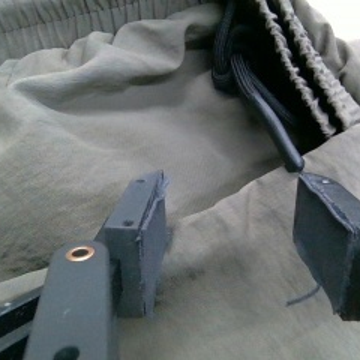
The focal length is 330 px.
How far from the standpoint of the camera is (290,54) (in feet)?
0.566

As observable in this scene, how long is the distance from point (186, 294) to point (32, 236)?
56 millimetres

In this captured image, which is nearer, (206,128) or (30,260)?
(30,260)

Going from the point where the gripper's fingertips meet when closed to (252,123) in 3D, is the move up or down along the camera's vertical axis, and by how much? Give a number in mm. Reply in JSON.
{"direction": "up", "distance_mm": 39}

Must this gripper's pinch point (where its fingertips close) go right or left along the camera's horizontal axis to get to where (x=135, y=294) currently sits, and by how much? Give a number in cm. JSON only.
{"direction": "left", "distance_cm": 2.8}

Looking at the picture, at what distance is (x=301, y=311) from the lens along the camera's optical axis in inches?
4.50

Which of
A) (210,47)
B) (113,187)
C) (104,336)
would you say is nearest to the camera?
(104,336)

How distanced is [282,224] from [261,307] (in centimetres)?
3.4

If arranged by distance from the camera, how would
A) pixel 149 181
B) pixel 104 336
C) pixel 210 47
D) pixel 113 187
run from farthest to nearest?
pixel 210 47 → pixel 113 187 → pixel 149 181 → pixel 104 336

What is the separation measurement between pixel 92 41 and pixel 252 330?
17.1 centimetres

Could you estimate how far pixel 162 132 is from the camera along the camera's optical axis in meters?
0.171

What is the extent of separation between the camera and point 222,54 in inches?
7.25

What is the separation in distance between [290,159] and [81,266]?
0.107 metres

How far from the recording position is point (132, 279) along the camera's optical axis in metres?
0.074

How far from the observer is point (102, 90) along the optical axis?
0.574 ft

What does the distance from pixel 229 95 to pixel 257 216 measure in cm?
8.6

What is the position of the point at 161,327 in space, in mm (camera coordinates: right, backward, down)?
(-6, -108, 49)

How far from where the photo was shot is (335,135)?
6.35 inches

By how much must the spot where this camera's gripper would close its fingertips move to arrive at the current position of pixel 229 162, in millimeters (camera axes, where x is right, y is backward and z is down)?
(8, -55, -16)

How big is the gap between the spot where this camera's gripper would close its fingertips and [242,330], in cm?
4.4

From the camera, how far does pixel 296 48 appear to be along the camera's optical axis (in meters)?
0.172

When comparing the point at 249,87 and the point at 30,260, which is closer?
the point at 30,260

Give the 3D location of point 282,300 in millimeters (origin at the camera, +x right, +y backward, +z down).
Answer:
(37, -114, 43)

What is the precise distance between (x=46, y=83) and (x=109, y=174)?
0.062m

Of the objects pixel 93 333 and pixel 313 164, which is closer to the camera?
pixel 93 333

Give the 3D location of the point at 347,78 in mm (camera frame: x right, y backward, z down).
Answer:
(104, -194, -63)

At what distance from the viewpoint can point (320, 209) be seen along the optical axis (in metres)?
0.082
